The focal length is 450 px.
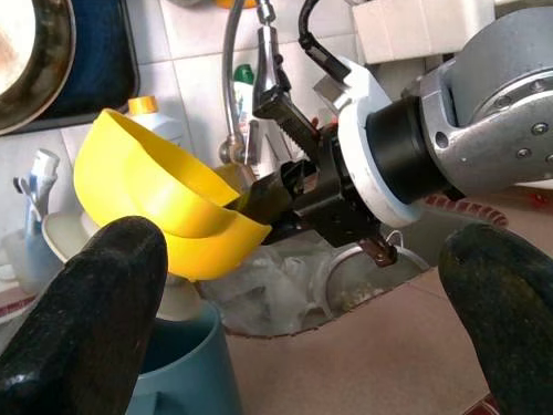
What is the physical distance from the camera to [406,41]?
0.695 meters

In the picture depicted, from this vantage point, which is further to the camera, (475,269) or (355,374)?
(355,374)

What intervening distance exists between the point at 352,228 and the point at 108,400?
172 mm

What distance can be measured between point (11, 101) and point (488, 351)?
61.9 cm

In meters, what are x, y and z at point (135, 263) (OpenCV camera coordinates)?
(-0.026, 0.010, 0.081)

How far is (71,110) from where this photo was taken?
2.028ft

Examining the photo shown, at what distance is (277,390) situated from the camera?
1.132 feet

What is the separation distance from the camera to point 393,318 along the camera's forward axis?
41.4 centimetres

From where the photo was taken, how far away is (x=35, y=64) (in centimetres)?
54.3

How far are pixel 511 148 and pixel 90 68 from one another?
22.94 inches

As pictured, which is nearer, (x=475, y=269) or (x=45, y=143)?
(x=475, y=269)

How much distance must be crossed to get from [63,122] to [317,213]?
0.540 metres

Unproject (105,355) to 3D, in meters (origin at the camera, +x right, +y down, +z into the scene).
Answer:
(-0.027, 0.023, 0.068)

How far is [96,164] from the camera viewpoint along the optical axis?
0.218m

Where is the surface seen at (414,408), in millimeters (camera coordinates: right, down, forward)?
(95, 140, 307)

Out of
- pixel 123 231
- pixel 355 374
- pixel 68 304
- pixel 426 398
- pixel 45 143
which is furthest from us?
pixel 45 143

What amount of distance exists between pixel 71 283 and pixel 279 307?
2.060ft

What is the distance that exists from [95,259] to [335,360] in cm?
32.7

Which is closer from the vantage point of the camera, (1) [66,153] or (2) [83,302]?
(2) [83,302]

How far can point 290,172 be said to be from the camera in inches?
9.75

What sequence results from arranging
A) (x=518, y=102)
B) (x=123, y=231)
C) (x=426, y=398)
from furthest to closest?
1. (x=426, y=398)
2. (x=518, y=102)
3. (x=123, y=231)

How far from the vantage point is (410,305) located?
0.427 meters

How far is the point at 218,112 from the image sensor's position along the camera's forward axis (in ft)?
2.550
